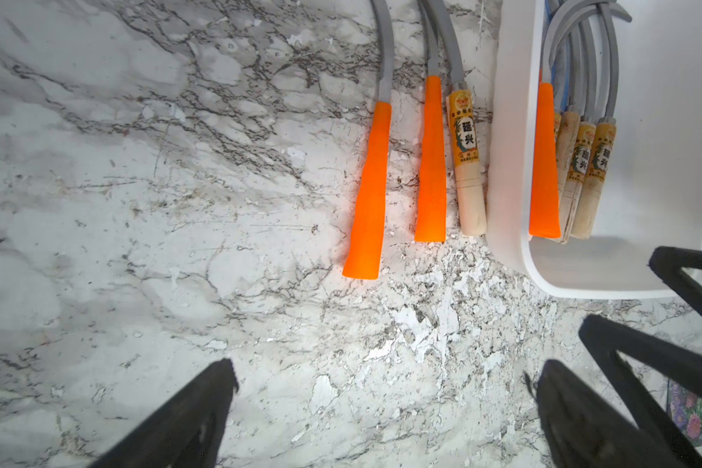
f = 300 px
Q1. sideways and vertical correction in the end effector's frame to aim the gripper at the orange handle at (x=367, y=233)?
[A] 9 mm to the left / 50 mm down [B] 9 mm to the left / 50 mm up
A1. A

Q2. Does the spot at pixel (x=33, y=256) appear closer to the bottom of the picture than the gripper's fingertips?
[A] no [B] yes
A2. A

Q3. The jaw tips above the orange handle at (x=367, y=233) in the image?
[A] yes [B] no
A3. B

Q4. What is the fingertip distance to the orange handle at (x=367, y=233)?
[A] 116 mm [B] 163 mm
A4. B

